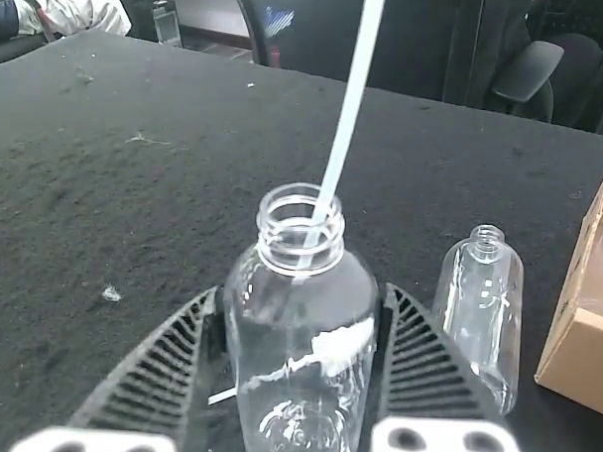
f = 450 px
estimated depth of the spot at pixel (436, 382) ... 0.096 m
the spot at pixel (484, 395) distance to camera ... 0.091 m
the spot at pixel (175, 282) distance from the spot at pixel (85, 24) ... 1.615 m
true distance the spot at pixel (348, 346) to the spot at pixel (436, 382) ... 0.026 m
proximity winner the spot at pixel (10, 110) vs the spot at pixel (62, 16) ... the spot at pixel (10, 110)
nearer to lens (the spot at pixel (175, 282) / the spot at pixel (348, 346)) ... the spot at pixel (348, 346)
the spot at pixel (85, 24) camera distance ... 1.563 m
